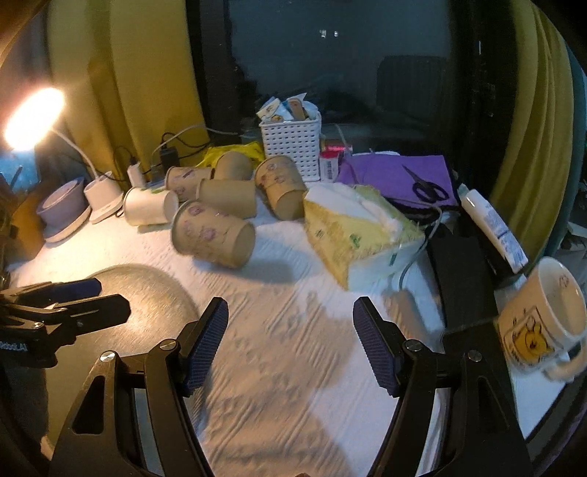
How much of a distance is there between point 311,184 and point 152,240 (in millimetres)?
295

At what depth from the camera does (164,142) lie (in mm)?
376

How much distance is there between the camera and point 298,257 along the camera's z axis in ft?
0.873

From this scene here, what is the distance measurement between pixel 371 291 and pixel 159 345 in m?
0.199

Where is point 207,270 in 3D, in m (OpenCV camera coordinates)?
(-0.100, 0.037, 0.261)

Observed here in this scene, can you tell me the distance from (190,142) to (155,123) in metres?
0.098

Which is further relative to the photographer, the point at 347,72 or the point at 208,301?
the point at 347,72

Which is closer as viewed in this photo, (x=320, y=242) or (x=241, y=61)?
(x=320, y=242)

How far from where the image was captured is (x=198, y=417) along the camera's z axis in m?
0.131

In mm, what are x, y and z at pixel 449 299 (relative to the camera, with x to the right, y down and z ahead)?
(156, 58, 176)

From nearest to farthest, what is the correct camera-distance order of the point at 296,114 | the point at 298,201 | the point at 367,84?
the point at 298,201 < the point at 296,114 < the point at 367,84

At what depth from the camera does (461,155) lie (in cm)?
65.3

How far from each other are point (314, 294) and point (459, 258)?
169 mm

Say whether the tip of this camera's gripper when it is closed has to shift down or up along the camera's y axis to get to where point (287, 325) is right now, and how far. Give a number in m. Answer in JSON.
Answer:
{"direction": "down", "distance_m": 0.042}

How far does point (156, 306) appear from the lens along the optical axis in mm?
219

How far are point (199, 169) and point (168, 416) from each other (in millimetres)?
401

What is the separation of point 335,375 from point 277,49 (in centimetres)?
61.4

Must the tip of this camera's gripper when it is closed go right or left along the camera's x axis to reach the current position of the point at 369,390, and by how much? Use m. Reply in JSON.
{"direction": "right", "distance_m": 0.063}

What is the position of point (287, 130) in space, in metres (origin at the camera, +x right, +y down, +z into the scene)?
(-0.004, -0.186, 0.353)

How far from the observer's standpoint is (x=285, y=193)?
290 millimetres

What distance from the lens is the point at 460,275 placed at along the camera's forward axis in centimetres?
18.7

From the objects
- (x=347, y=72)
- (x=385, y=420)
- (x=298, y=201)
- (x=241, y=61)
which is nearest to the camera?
(x=385, y=420)

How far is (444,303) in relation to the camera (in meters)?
0.176

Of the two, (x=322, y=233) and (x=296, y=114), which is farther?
(x=296, y=114)

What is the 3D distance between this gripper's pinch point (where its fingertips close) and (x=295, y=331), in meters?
0.081

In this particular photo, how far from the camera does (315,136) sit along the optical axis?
35.8 centimetres

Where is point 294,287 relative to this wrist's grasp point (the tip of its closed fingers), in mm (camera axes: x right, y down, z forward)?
(3, 13, 104)
